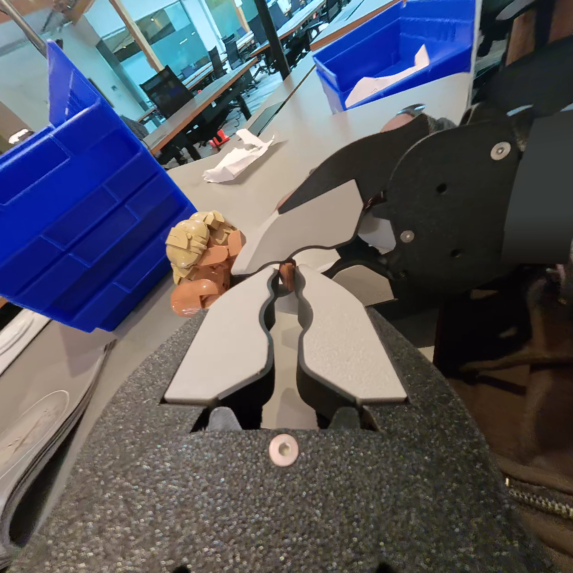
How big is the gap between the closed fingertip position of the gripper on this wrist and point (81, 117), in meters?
0.266

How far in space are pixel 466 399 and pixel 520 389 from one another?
2.5 cm

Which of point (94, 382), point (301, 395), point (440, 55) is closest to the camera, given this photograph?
point (301, 395)

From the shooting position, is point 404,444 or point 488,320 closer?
point 404,444

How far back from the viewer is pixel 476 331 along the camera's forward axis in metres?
0.143

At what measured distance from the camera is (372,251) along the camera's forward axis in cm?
14.7

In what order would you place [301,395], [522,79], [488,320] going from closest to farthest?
1. [301,395]
2. [488,320]
3. [522,79]

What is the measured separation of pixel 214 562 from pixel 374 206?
0.402 feet

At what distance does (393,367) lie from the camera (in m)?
0.071

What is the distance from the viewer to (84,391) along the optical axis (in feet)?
0.836

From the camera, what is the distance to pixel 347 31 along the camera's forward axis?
1221mm

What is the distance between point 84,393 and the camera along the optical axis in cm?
25.3

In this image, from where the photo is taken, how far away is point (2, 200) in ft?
0.693

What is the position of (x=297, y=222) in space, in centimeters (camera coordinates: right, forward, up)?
(0.5, 12.4, 3.3)

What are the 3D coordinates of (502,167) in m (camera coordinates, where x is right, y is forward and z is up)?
(0.082, 0.091, 0.045)

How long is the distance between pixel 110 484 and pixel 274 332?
0.529 feet

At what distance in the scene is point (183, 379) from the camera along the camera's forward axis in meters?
0.068

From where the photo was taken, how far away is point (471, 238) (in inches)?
4.13

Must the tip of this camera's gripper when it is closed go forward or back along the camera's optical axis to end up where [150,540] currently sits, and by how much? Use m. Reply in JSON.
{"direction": "back", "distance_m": 0.105}

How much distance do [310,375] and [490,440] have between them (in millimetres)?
119

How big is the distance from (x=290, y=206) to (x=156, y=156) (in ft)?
7.637

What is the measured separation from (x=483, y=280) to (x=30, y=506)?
371 millimetres

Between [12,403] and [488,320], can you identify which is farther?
[12,403]

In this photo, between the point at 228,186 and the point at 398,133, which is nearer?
the point at 398,133

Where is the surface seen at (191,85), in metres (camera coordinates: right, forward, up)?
(-1.602, 4.039, 3.372)

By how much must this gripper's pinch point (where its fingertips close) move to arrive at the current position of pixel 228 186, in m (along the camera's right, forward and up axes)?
(-0.107, 0.304, 0.176)

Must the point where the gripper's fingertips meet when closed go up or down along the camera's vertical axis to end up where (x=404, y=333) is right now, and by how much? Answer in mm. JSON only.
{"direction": "down", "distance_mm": 41}
